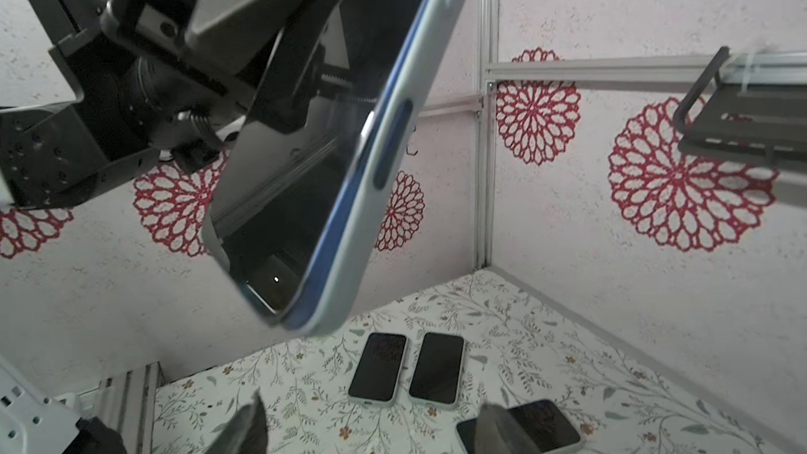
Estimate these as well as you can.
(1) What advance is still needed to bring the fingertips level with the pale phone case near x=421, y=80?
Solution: 35 millimetres
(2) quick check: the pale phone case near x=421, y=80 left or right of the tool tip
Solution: right
